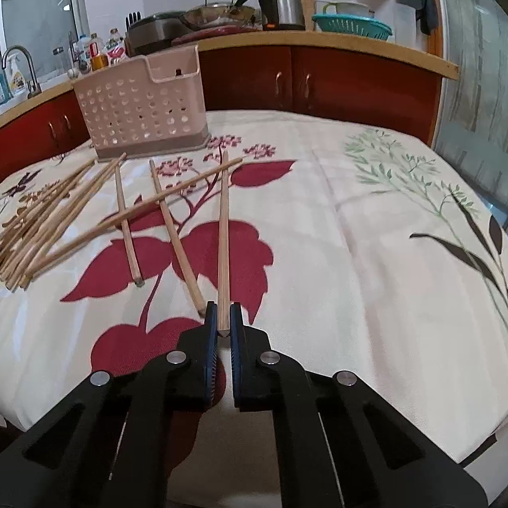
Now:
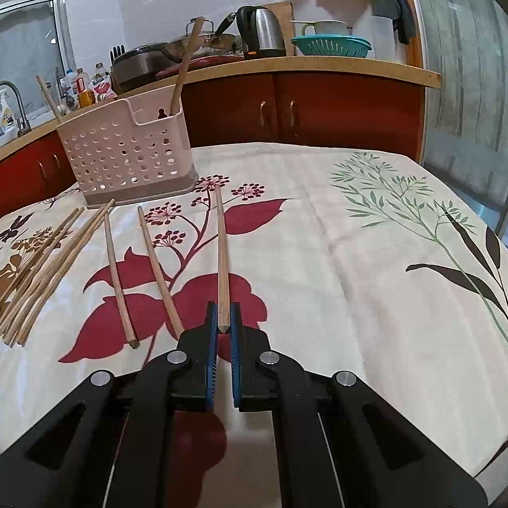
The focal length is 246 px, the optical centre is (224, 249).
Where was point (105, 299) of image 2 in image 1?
[112, 241]
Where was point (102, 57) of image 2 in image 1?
[117, 23]
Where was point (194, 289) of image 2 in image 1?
[202, 233]
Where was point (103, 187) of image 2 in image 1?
[115, 141]
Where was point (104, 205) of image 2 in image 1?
[115, 159]
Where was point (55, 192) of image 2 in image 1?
[65, 150]
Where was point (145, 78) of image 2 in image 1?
[161, 44]
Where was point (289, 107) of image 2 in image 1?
[304, 80]
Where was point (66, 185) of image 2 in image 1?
[76, 144]
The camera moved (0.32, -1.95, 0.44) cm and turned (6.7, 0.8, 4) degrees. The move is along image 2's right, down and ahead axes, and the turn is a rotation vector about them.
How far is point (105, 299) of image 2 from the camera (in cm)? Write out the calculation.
In image 1: (112, 241)
Lens distortion: too large to triangulate
Depth by eye: about 18.6 cm
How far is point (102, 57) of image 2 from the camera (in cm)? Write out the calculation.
In image 1: (117, 23)
Lens distortion: too large to triangulate
Depth by eye: about 103.8 cm
